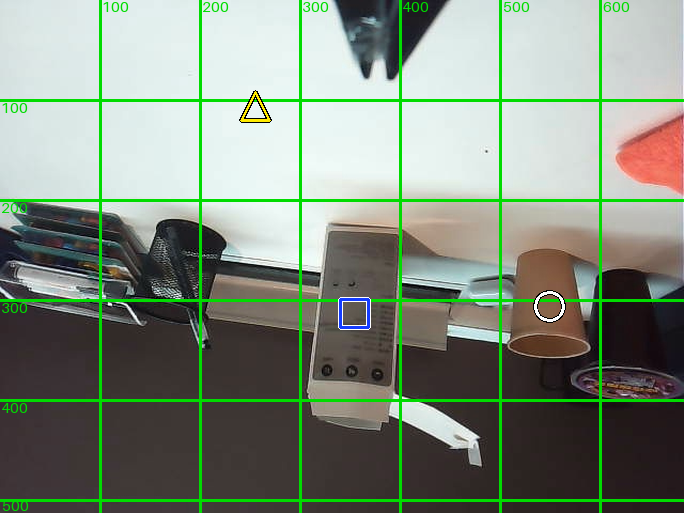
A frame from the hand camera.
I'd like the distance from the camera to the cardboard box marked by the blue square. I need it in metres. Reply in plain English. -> Looks like 0.458 m.
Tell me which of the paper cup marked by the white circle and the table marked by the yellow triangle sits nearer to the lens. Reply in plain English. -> The table.
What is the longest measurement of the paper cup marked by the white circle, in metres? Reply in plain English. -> It's about 0.110 m long.
